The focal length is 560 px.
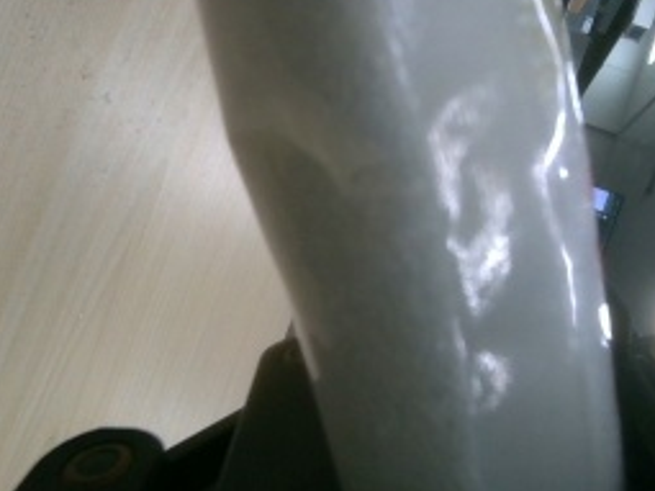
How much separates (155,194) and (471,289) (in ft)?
0.85

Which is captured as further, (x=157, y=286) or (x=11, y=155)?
(x=157, y=286)

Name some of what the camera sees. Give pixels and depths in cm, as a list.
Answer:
- bag (427, 214): 5.9 cm

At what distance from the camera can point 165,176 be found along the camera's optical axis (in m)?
0.30

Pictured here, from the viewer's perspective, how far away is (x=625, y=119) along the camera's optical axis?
3.08 metres

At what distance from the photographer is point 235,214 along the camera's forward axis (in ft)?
1.30

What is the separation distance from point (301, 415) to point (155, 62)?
0.730ft

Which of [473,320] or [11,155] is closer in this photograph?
[473,320]

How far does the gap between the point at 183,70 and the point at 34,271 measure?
112 millimetres

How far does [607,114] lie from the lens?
3.12m

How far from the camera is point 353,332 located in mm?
62

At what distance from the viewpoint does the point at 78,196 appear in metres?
0.24

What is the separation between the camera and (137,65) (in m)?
0.25

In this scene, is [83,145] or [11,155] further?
[83,145]

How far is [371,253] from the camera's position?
60 mm

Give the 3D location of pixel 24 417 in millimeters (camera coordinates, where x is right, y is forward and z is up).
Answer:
(-133, 269, -76)

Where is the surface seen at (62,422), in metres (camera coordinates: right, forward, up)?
(-0.130, 0.299, -0.088)

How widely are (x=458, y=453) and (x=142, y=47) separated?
0.762 ft
